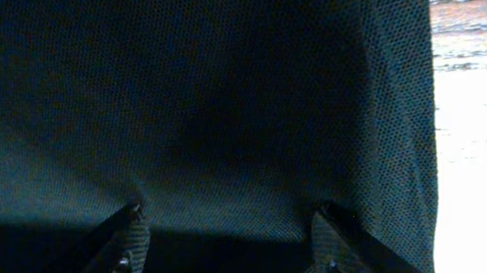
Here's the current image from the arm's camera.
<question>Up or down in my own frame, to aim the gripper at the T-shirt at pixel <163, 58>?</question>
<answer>Up.</answer>
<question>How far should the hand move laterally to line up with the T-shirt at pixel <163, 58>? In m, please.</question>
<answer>Left: 0.017 m.</answer>
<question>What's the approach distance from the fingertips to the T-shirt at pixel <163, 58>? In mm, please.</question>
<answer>10 mm.</answer>
